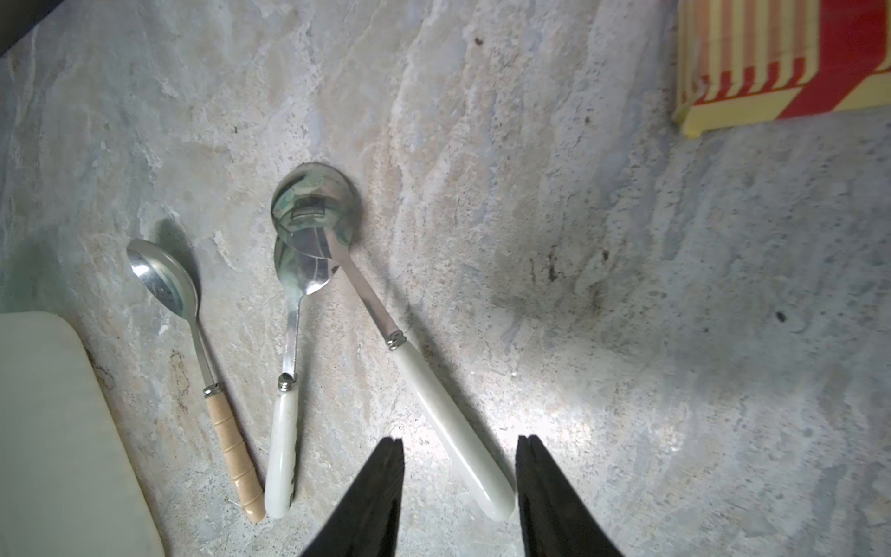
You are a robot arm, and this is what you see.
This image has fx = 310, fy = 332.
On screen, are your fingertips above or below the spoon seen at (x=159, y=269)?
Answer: Below.
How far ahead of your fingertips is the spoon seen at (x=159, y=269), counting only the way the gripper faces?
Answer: 0.095 m.
